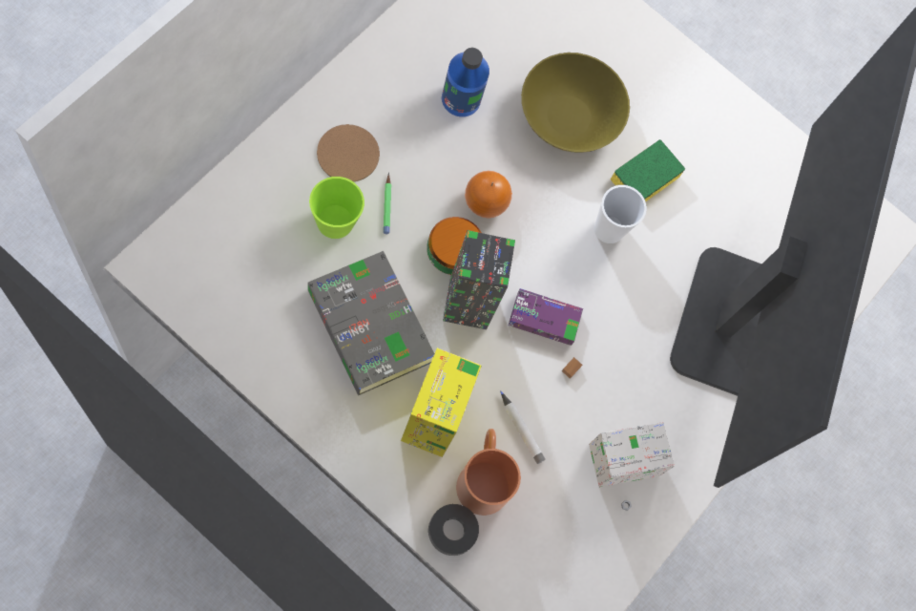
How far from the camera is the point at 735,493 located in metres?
2.672

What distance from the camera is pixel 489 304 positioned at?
1.752 m

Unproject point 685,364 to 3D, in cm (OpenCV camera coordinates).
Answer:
(34.5, 8.9, 187.4)

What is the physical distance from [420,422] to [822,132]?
0.729 m

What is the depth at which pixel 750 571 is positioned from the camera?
2.621m

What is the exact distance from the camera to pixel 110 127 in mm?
1603

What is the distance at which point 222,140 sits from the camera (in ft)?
6.393

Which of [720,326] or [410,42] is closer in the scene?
[720,326]

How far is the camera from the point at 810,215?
1704 millimetres

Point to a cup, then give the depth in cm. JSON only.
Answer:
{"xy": [620, 211], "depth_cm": 192.2}

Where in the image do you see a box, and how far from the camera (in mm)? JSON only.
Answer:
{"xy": [441, 403], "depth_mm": 1645}

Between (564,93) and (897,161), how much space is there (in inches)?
52.20

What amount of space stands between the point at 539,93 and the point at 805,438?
31.90 inches

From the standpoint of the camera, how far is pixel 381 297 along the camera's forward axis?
1819mm

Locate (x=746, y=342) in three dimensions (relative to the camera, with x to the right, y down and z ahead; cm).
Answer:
(44.3, 5.6, 189.8)

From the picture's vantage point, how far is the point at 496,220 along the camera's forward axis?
6.300ft

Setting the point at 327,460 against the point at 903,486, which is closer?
the point at 327,460

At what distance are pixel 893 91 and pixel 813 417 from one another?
0.444 metres
